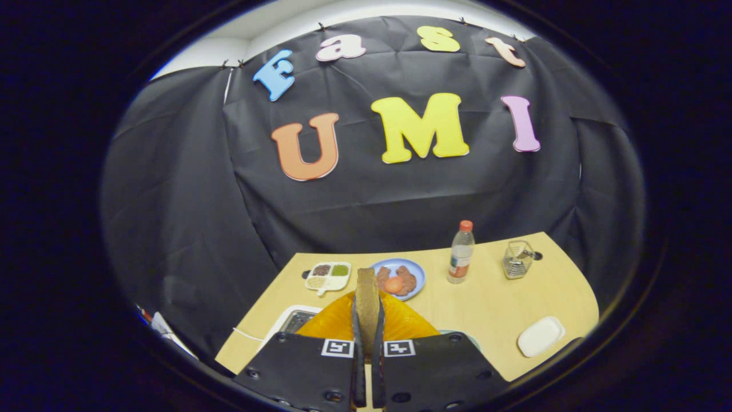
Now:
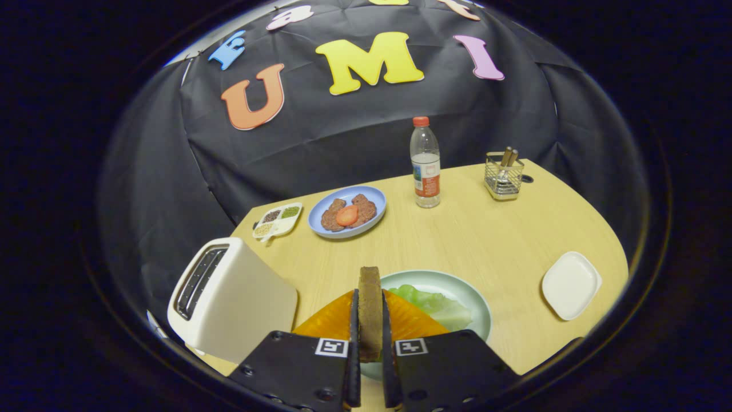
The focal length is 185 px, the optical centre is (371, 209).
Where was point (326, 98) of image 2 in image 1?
[378, 164]
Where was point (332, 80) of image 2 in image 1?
[385, 146]
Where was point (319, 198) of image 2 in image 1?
[367, 263]
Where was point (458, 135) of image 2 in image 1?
[490, 210]
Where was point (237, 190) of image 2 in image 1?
[281, 233]
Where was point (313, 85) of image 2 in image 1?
[366, 147]
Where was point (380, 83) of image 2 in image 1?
[429, 155]
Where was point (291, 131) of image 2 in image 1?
[344, 192]
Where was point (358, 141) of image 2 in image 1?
[403, 211]
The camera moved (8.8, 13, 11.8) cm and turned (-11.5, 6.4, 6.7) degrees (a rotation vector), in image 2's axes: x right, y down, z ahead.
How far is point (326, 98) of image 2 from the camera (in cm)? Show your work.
In image 1: (378, 164)
Lens distortion: too large to triangulate
Depth ~ 53.2 cm
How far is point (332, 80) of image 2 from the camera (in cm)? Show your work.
In image 1: (385, 146)
Lens distortion: too large to triangulate
Depth ~ 48.9 cm
